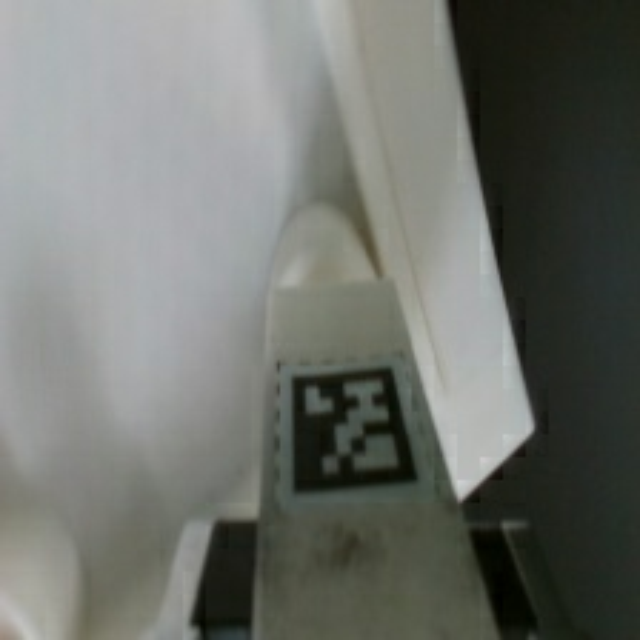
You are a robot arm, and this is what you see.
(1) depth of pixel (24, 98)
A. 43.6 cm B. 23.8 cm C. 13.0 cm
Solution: C
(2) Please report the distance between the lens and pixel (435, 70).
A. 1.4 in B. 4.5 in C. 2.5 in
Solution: B
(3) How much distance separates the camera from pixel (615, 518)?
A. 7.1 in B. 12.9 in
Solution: A
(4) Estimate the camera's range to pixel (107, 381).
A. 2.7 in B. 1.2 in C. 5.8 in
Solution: C
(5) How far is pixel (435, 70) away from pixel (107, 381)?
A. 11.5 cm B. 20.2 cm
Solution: A
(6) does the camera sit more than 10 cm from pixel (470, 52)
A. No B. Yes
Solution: B
